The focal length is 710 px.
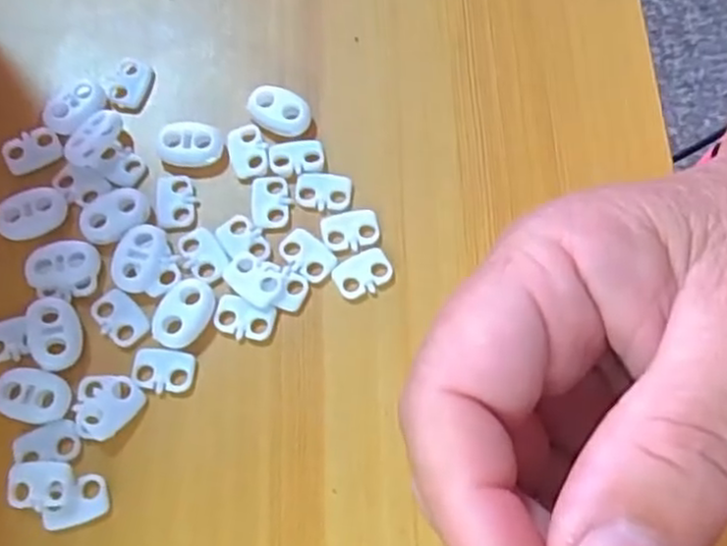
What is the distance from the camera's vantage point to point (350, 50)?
25.9 centimetres

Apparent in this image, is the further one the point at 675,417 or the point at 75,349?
the point at 75,349

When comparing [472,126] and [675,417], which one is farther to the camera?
[472,126]

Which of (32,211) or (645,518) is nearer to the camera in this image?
(645,518)

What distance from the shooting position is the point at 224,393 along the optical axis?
213 mm

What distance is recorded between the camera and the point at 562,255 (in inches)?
4.96

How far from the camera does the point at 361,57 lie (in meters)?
0.258

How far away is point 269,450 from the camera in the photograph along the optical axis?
0.208 meters

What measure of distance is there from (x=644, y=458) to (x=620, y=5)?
0.670ft

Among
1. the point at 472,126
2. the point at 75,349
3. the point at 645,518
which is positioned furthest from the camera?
the point at 472,126

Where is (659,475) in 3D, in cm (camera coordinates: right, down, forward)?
(4.4, 3.0, 10.6)

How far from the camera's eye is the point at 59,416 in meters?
0.207

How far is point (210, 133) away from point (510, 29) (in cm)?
11.5

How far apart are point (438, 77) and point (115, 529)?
180 mm

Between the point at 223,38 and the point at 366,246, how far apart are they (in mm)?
97

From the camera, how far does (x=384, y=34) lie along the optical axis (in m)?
0.262

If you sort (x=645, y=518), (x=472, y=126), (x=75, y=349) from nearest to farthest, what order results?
(x=645, y=518) < (x=75, y=349) < (x=472, y=126)

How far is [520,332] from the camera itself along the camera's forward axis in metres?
0.120

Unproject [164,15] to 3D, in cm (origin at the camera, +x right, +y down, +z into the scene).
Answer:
(-7.4, -9.5, 26.4)

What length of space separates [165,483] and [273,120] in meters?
0.120

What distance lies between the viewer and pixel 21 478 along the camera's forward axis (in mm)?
200

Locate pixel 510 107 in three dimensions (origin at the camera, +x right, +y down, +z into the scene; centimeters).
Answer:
(5.1, -5.8, 25.1)

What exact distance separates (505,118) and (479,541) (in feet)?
0.566
